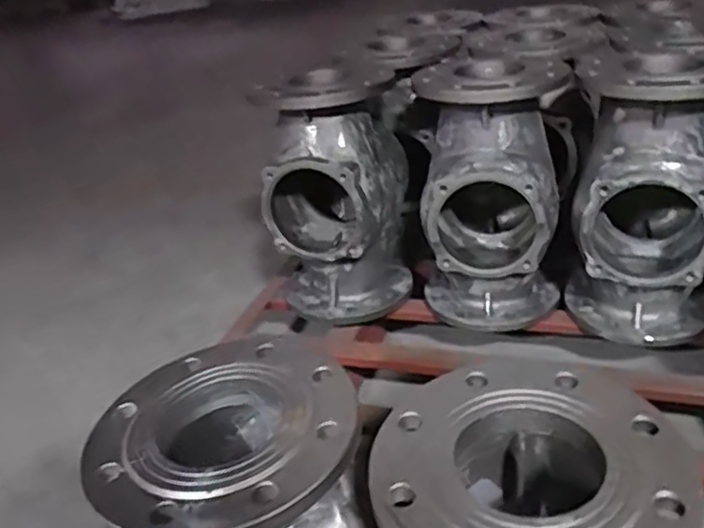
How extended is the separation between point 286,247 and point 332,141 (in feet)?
0.584

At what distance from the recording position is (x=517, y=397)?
0.489 metres

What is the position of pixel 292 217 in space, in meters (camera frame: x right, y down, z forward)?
(-0.102, -0.080, 1.143)

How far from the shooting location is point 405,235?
4.024 ft

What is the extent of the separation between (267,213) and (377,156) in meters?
0.207

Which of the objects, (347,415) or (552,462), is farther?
(552,462)

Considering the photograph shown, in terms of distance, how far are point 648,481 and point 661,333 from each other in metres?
0.568

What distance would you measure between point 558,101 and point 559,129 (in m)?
0.052

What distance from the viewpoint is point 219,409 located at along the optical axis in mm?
581

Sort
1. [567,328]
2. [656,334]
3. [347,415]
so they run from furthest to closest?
1. [567,328]
2. [656,334]
3. [347,415]

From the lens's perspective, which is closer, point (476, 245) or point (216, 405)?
point (216, 405)

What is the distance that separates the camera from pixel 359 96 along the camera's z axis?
929 millimetres

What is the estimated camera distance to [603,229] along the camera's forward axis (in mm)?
968

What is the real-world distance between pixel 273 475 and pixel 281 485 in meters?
0.010

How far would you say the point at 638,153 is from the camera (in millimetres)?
829

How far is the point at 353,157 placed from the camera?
0.942m

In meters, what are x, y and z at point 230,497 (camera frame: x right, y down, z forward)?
(-0.084, 0.162, 0.459)

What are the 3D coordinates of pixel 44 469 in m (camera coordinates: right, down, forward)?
(-0.468, 0.313, 1.019)

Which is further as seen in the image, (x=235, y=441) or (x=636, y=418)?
(x=235, y=441)

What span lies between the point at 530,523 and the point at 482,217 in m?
0.749

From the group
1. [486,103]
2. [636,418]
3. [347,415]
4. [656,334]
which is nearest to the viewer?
[636,418]

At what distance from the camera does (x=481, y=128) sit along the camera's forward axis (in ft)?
2.881

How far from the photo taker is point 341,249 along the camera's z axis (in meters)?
1.003
